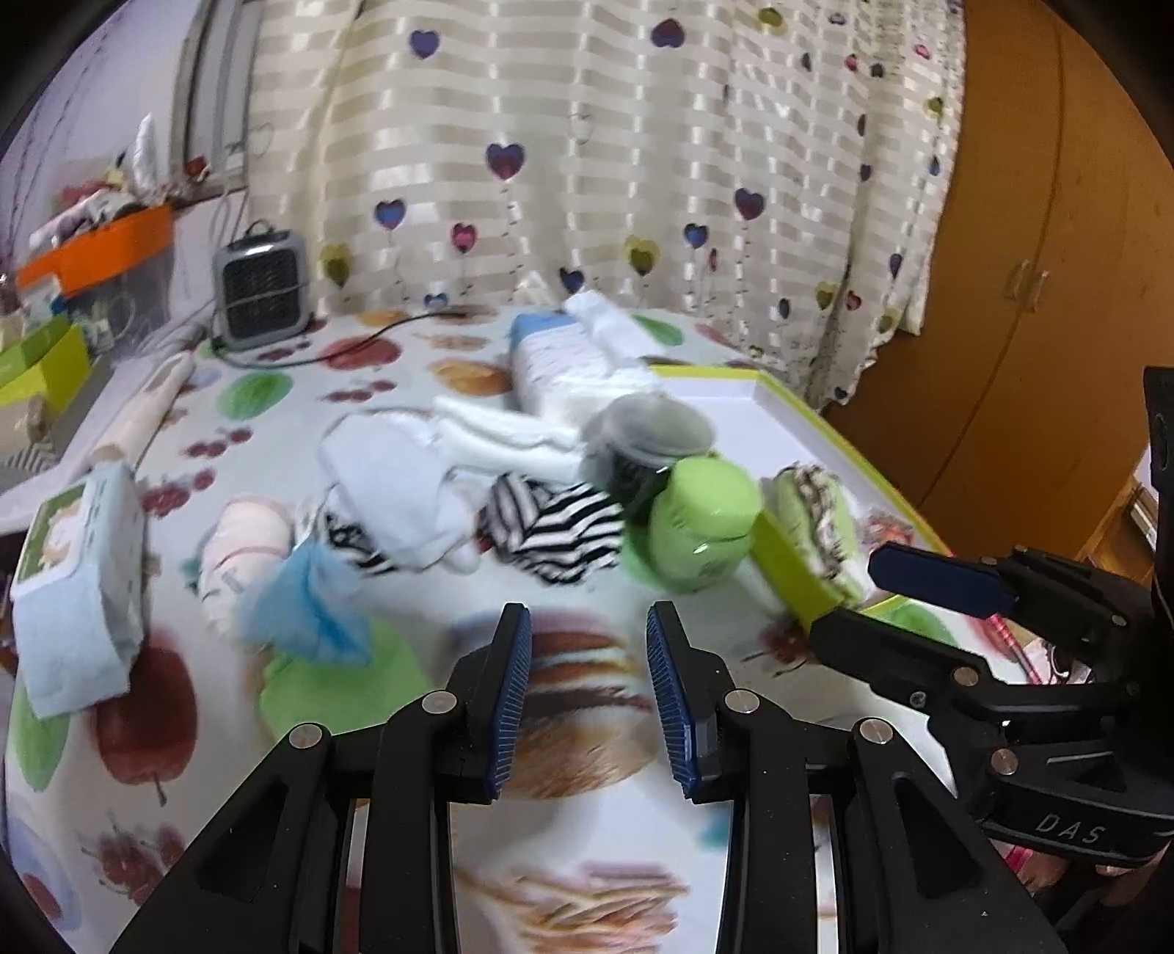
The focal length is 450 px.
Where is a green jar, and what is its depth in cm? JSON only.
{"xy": [701, 529], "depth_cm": 22.2}
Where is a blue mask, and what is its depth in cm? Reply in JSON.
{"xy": [309, 610], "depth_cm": 14.8}
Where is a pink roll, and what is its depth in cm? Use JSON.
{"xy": [235, 544], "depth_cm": 16.5}
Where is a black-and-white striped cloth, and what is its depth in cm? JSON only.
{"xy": [551, 529], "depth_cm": 23.0}
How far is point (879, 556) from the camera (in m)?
0.14
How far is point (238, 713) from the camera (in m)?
0.15
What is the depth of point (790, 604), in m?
0.25
